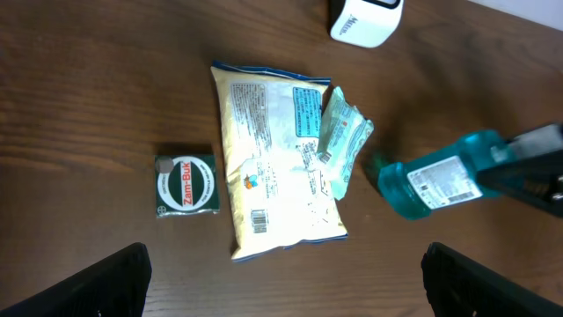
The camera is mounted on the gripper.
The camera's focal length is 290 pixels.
Is the small green square Zam-Buk tin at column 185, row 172 located at the right of the gripper, in this picture?
=> no
Work out how far the small green square Zam-Buk tin is from the camera's viewpoint. [cm] Round it. Say it as you would aloud.
=> twenty-nine centimetres
